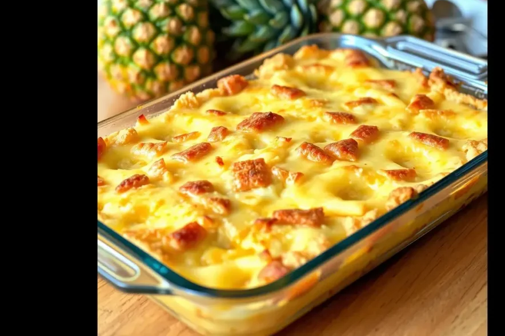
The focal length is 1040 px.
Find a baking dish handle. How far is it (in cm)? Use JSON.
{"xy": [436, 58], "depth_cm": 82.4}
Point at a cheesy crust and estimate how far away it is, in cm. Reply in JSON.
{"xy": [282, 162], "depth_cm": 67.8}
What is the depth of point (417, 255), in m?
0.670
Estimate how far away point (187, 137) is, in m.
0.709
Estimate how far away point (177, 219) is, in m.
0.630
